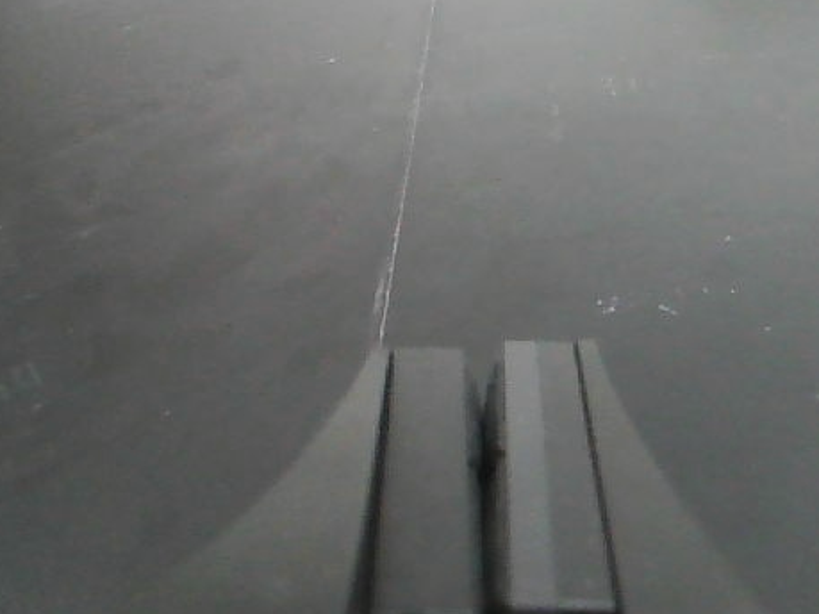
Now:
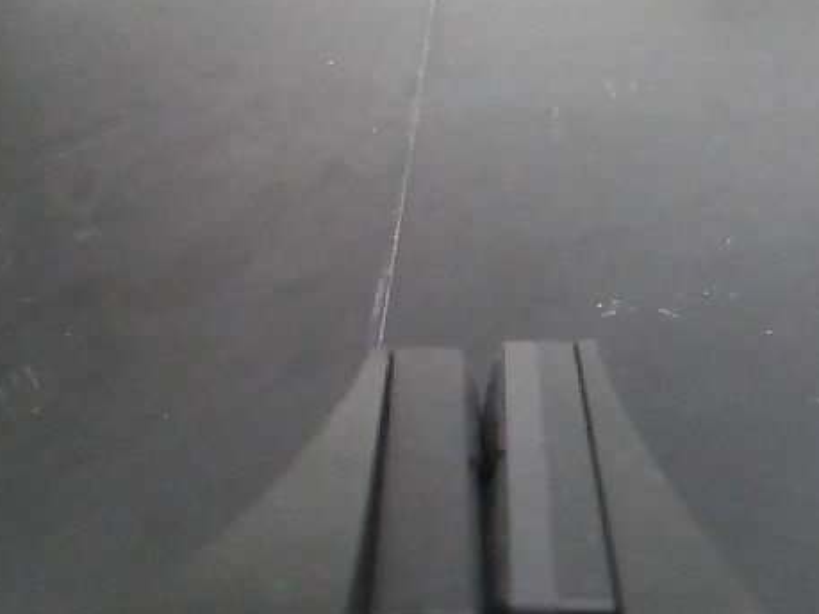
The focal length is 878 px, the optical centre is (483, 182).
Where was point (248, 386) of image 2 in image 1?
[249, 383]
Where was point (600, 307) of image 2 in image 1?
[600, 304]
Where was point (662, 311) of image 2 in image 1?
[662, 308]
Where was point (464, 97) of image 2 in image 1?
[464, 95]
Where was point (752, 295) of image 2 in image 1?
[751, 292]
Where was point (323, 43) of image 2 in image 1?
[324, 42]
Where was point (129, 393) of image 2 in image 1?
[130, 390]
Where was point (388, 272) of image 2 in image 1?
[388, 269]
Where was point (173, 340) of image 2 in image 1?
[174, 337]
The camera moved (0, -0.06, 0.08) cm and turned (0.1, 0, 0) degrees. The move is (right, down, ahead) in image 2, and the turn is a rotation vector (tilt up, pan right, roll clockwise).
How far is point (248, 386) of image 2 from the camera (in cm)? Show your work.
Match in image 1: (249, 383)
Lens distortion: small
Without the rotation = (249, 383) rotated by (-0.1, 0, 0) degrees = (249, 385)
Shift in x = 249 − 248 = 1 px, too small to triangulate
Depth by eye ≈ 29.5 cm
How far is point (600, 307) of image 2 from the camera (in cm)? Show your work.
Match in image 1: (600, 304)
Lens distortion: small
Without the rotation = (600, 304) rotated by (-0.1, 0, 0) degrees = (600, 306)
Shift in y = 306 − 307 = -1 px, too small to triangulate
Depth by eye ≈ 31.8 cm
